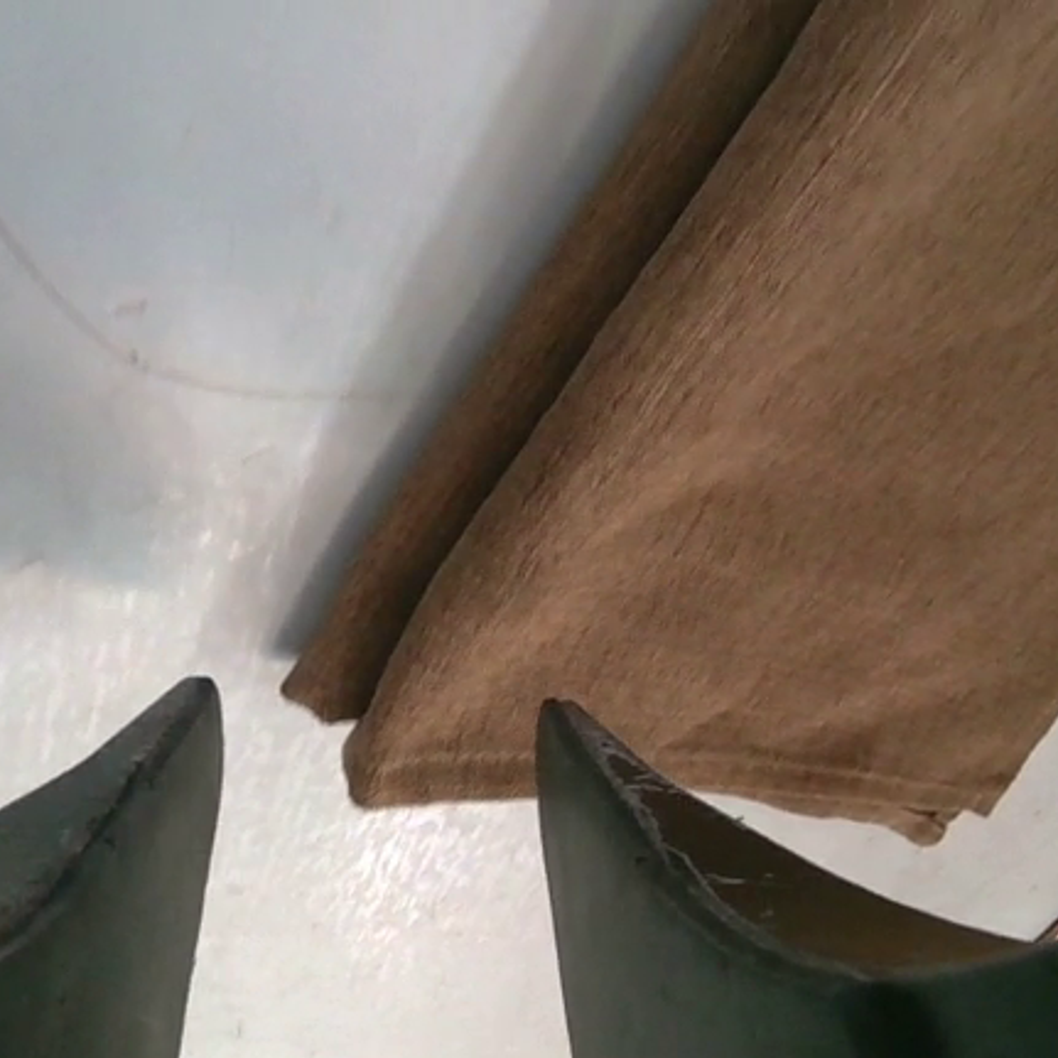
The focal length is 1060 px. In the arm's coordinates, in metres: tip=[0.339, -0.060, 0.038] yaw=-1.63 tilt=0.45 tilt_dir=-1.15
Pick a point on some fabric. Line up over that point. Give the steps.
Fabric: pixel (1022, 305)
Going straight down, the gripper lands at: (307, 601)
Gap right in the picture: about 0.140 m
Gap up in the picture: about 0.028 m
Picture right, in the arm's axes = (cos(yaw), sin(yaw)) = (cos(-1.63), sin(-1.63)) = (-0.059, -0.998)
Picture up, in the arm's axes = (-sin(yaw), cos(yaw)) = (0.998, -0.059)
Move = gap right * picture right + gap up * picture up = 0.140 * (-0.059, -0.998) + 0.028 * (0.998, -0.059) = (0.020, -0.141) m
Target = tip + move = (0.339, -0.060) + (0.020, -0.141) = (0.359, -0.201) m
Distance to move = sqrt(0.020^2 + (-0.141)^2) = 0.142 m
Already lined up (within 0.02 m)? 0.142 >= 0.02, so no
